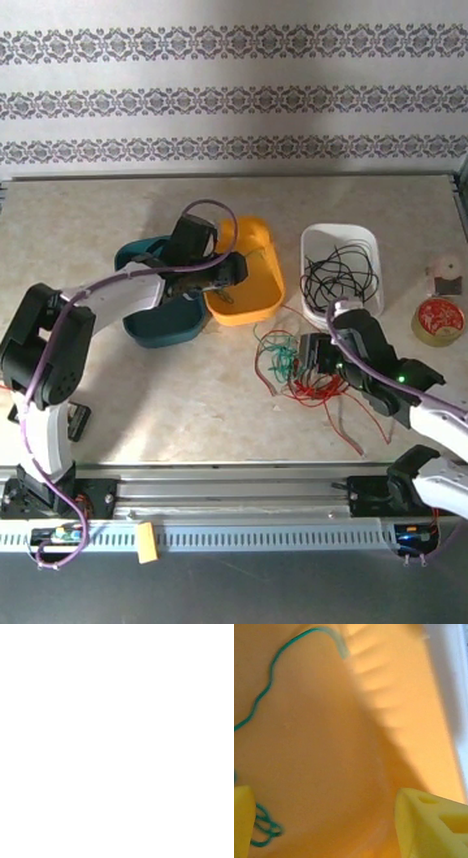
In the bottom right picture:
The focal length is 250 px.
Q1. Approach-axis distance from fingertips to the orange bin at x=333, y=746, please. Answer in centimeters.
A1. 8.8 centimeters

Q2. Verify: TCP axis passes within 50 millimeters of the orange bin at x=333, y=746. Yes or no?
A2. Yes

